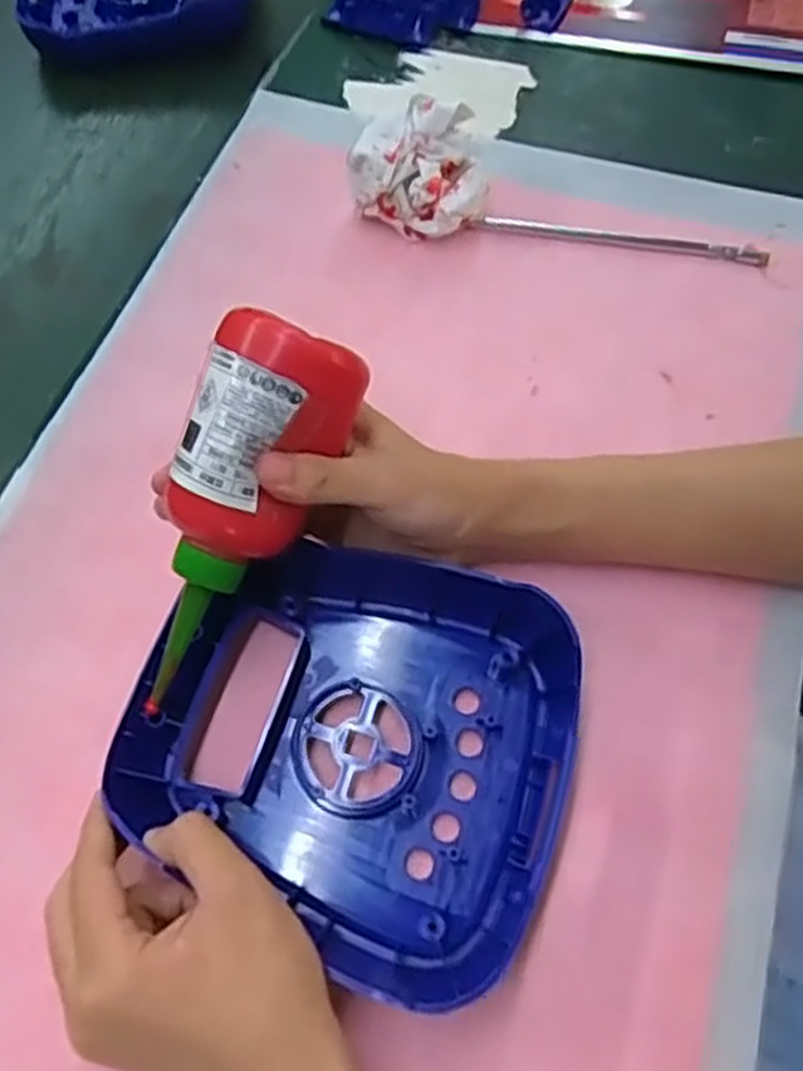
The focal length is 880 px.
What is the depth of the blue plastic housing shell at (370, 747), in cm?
38.1
